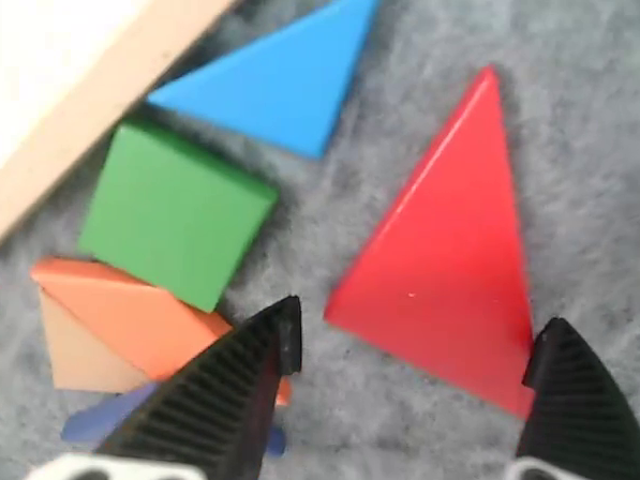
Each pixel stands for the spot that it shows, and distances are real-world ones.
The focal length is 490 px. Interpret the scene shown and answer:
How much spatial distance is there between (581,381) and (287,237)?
2.79 inches

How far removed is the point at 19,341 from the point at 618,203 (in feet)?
0.541

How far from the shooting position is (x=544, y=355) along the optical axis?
10.3 cm

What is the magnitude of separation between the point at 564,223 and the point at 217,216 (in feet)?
0.268

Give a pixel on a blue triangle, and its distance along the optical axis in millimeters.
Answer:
(277, 79), 93 millimeters

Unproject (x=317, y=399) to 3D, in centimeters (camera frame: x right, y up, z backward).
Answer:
(-0.1, -4.8, -14.9)

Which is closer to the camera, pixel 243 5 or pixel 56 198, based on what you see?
pixel 243 5

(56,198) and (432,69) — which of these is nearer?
(432,69)

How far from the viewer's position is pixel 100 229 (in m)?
0.114

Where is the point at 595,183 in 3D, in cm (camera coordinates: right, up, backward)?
(6.3, 1.3, -11.1)

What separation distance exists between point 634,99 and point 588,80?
0.036 ft

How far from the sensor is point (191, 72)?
0.336 ft

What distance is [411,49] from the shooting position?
0.099 meters

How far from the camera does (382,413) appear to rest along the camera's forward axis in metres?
0.150

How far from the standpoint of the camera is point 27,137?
0.103 meters

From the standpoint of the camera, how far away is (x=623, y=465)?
0.076m

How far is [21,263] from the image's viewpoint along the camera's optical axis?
131 mm
